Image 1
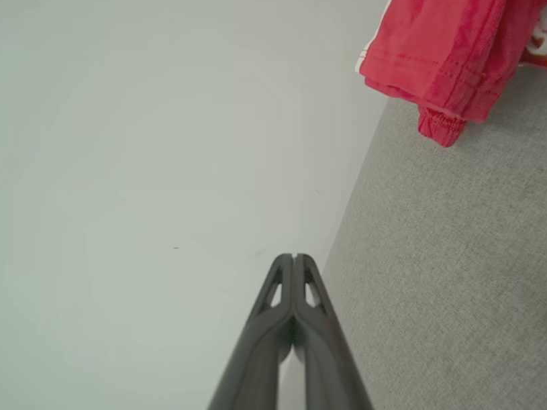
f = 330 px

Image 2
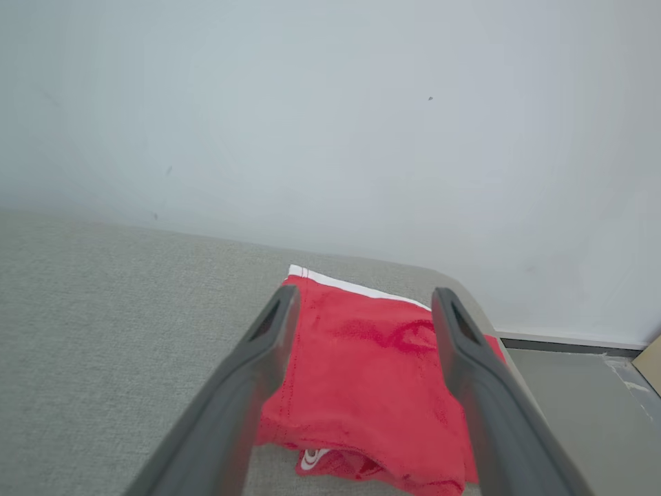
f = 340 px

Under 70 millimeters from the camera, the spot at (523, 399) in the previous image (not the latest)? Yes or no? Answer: no
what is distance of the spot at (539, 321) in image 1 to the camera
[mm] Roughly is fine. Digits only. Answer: 132
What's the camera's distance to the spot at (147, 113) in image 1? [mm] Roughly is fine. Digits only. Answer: 450
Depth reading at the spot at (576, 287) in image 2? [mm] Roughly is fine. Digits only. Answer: 771
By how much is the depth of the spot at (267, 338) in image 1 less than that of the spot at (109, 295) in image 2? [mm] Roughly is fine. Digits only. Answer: 246
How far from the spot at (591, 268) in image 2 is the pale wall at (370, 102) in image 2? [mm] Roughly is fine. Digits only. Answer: 656
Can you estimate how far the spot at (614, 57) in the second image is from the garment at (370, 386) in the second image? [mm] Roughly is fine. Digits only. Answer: 615
